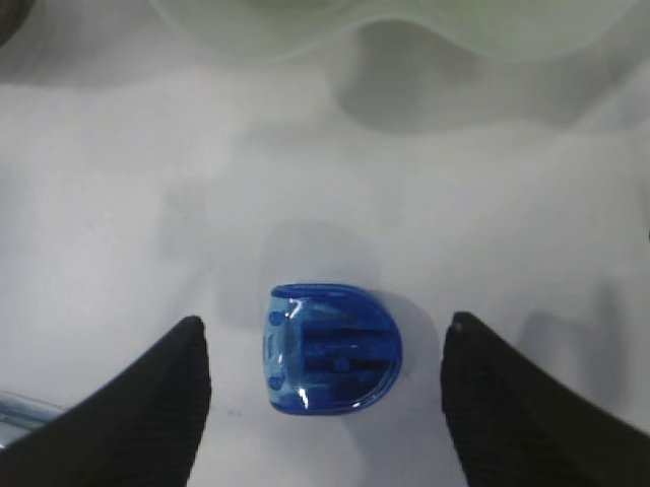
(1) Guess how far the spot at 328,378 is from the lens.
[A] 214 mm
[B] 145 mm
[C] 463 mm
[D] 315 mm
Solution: B
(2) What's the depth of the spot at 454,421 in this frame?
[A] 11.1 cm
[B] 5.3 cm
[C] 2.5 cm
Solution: A
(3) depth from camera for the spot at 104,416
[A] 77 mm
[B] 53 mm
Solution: A
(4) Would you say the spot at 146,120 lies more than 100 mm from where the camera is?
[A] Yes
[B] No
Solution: A
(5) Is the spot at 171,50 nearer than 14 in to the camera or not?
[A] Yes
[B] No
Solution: A
